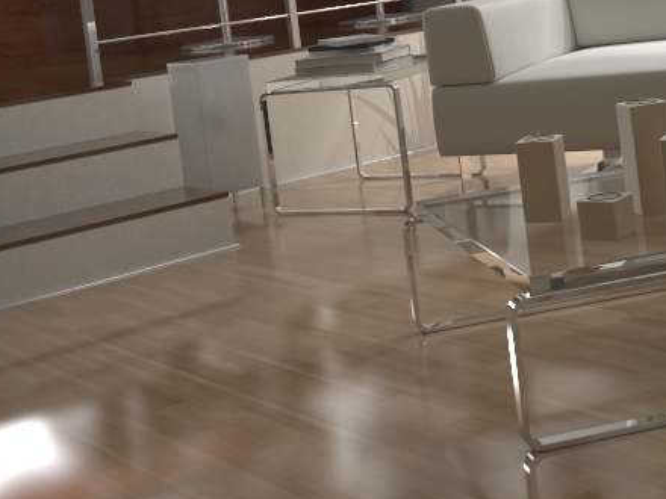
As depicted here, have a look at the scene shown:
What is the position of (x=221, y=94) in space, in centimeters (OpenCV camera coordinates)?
(-34, -47, 407)

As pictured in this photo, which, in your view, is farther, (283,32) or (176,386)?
(283,32)

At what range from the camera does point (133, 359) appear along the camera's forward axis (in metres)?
2.71

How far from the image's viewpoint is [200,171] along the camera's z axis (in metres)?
4.12

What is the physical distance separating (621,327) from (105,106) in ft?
6.46

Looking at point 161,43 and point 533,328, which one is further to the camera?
point 161,43

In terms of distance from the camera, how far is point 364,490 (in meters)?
1.91

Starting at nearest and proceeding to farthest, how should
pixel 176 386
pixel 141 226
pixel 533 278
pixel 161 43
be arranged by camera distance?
1. pixel 533 278
2. pixel 176 386
3. pixel 141 226
4. pixel 161 43

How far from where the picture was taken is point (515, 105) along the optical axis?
333 centimetres

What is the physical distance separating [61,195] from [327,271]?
84 centimetres

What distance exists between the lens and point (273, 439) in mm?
2159

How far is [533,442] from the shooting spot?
6.39ft

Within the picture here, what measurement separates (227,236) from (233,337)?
90cm

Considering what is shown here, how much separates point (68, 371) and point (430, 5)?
4.03 metres

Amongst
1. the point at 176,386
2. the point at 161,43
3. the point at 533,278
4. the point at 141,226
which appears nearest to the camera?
the point at 533,278

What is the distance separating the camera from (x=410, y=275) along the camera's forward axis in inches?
101

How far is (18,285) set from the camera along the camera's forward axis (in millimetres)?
3322

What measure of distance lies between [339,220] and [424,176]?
61 centimetres

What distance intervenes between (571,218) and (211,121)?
2.01 metres

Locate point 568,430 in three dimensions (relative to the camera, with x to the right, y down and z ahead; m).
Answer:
(0.35, 0.26, 2.02)

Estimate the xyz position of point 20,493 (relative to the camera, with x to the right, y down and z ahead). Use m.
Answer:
(-0.46, 0.35, 2.09)

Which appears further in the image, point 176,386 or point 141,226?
point 141,226

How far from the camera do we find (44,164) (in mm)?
3584
